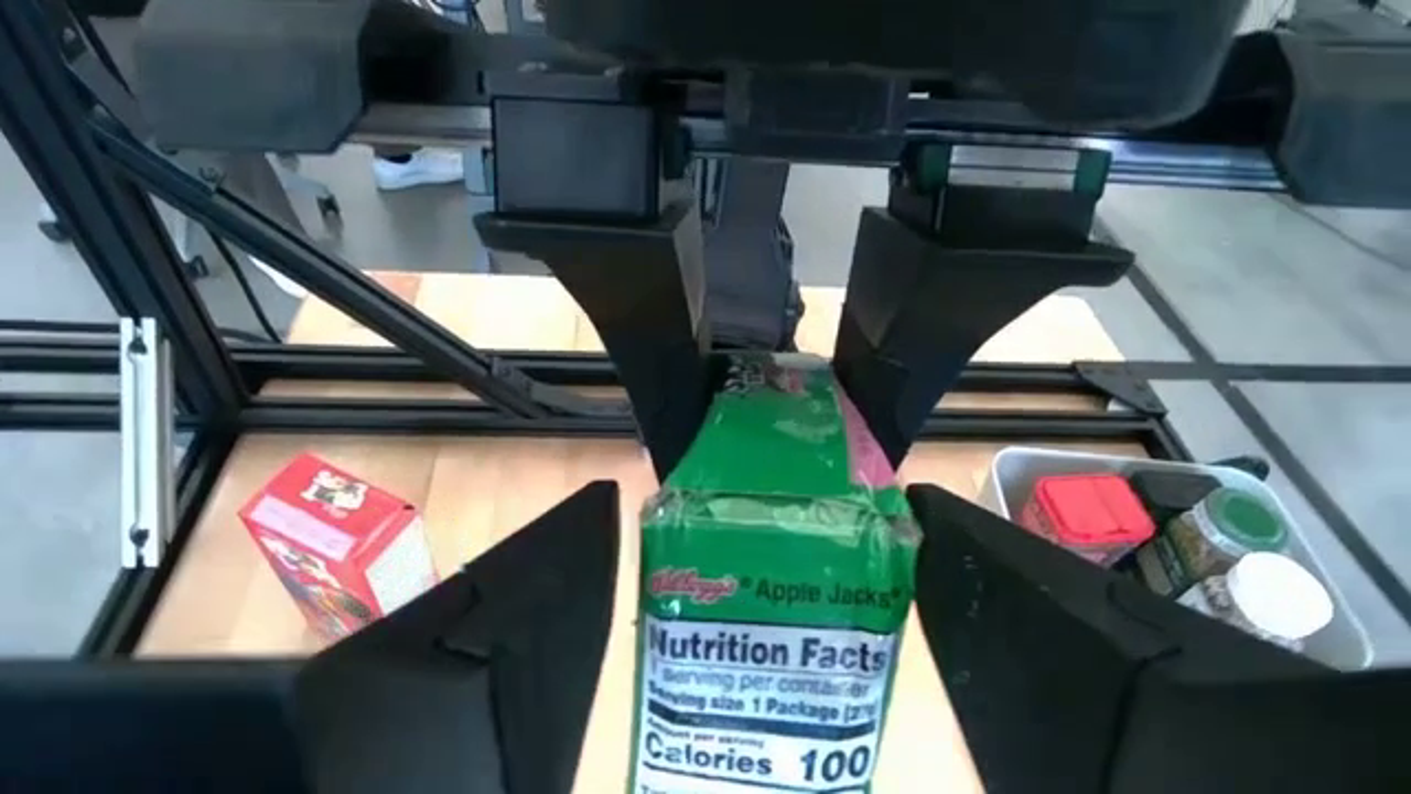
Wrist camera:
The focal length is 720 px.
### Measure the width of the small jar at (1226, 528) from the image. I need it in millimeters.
It's about 38 millimeters across.

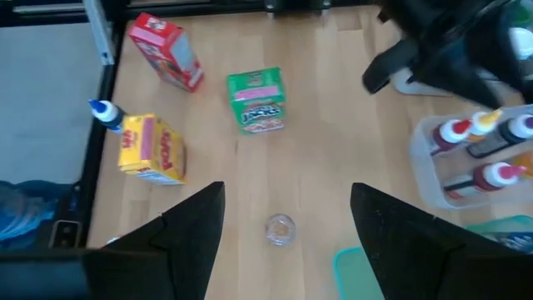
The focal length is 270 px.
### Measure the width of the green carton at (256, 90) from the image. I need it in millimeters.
It's about 70 millimeters across.

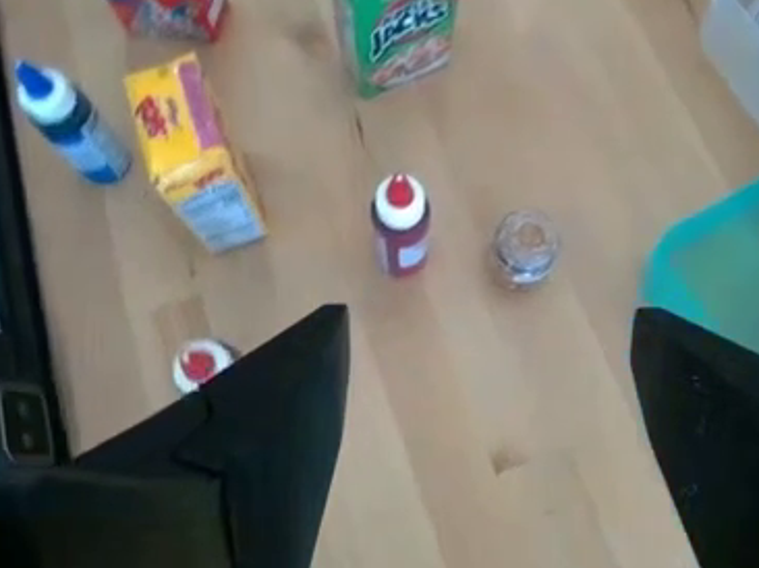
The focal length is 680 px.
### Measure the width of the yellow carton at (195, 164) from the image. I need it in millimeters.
It's about 42 millimeters across.

